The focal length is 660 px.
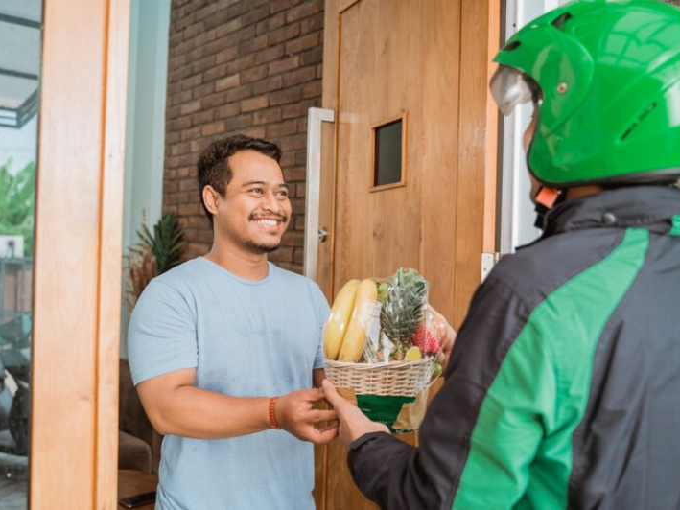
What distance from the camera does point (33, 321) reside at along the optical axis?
1123 mm

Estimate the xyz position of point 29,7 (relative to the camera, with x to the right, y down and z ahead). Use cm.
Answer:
(-53, -42, 111)

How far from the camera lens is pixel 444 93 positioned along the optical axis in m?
2.20

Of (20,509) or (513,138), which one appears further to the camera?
(513,138)

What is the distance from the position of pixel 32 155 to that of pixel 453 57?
4.81ft

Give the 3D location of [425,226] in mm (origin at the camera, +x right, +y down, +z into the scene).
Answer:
(297, -99, 2288)

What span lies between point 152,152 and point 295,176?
191cm

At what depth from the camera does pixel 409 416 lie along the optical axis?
127cm

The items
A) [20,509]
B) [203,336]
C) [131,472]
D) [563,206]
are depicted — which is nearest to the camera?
[563,206]

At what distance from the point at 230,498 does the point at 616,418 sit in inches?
42.1

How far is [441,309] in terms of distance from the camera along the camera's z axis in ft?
7.14

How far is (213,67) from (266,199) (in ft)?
10.1

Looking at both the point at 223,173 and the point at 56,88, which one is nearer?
the point at 56,88

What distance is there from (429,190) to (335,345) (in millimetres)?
1131

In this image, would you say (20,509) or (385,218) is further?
(385,218)

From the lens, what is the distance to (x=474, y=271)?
202 cm

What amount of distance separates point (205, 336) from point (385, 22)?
1539 millimetres

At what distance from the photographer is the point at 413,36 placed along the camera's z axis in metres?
2.39

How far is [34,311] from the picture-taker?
1123 mm

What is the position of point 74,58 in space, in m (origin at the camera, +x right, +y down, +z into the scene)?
(-0.47, -0.34, 1.15)

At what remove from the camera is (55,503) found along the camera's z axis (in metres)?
1.15

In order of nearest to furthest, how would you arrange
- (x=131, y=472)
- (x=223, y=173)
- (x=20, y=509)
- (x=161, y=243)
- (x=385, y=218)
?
(x=20, y=509)
(x=223, y=173)
(x=385, y=218)
(x=131, y=472)
(x=161, y=243)

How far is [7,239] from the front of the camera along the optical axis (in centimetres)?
111
